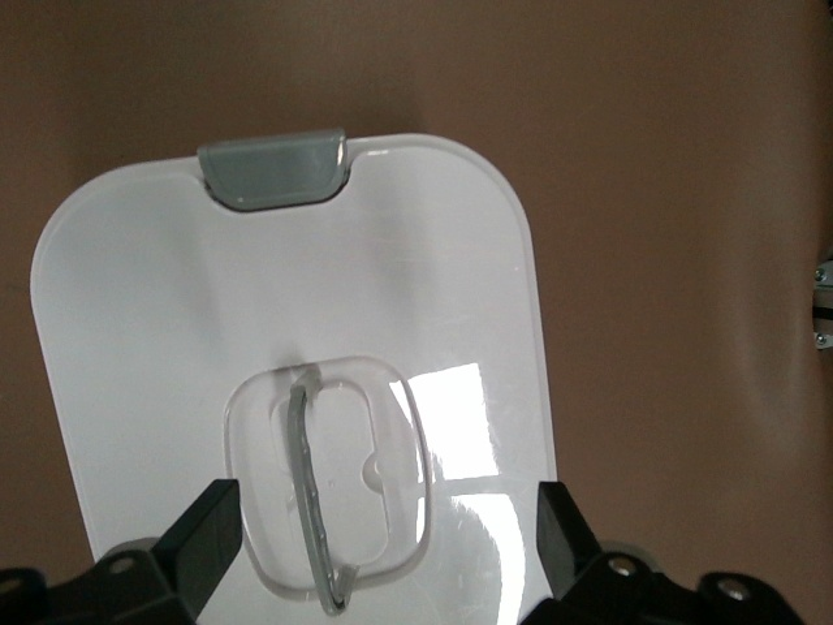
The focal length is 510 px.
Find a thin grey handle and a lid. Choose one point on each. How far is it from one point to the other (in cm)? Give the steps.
Thin grey handle: at (333, 586), depth ≈ 25.1 cm
Lid: at (336, 352), depth ≈ 24.4 cm
Difference across the image ≈ 11.8 cm
Depth difference = 25.1 - 24.4 = 0.7 cm
Straight-line distance = sqrt(difference across the image^2 + depth difference^2) = sqrt(11.8^2 + 0.7^2) = 11.8 cm
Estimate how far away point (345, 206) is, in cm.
23.3
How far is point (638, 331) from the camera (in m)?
0.434
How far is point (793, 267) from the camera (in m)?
0.447
